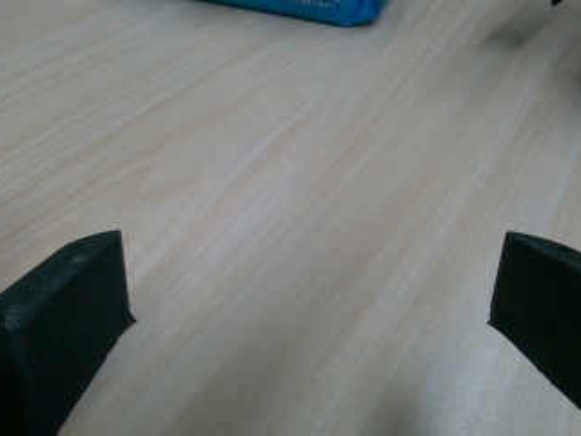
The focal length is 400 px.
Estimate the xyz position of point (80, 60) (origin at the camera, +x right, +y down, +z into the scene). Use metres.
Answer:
(-0.122, -0.091, 0.222)

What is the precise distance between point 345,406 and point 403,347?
2.7 centimetres

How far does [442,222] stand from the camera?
0.16 meters

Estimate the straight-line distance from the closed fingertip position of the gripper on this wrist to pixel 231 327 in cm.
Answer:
4.2

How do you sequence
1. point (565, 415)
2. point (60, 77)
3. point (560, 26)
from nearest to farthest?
point (565, 415)
point (60, 77)
point (560, 26)

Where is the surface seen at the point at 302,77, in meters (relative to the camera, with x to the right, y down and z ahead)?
(0.006, -0.079, 0.222)

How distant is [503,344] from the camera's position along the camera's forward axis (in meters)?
0.13

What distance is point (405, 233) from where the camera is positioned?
0.16 meters

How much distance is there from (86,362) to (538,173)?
0.19 metres

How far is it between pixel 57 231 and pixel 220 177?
0.225 feet

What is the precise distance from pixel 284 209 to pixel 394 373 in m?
0.07

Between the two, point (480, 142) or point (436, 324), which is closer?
point (436, 324)

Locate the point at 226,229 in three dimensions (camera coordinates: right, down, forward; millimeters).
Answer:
(-26, 5, 155)

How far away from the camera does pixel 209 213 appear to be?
6.28 inches

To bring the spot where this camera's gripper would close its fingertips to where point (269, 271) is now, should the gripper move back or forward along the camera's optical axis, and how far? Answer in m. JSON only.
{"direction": "forward", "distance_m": 0.031}

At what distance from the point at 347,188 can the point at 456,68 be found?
0.403 ft

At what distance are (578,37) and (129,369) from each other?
1.066 ft

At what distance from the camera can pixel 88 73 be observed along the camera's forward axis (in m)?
0.21

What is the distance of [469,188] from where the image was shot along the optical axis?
6.93 inches

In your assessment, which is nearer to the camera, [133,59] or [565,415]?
[565,415]

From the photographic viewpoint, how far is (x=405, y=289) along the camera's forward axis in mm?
143

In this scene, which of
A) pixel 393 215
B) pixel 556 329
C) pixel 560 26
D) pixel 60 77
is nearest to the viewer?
pixel 556 329

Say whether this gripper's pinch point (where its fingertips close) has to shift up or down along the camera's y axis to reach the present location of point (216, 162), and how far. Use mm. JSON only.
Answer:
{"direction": "up", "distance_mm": 33}

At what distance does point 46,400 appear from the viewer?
0.196ft

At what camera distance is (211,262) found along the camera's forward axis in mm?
146

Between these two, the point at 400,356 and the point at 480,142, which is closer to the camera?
the point at 400,356

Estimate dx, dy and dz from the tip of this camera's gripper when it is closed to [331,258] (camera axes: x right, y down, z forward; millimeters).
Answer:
(10, 8, 36)
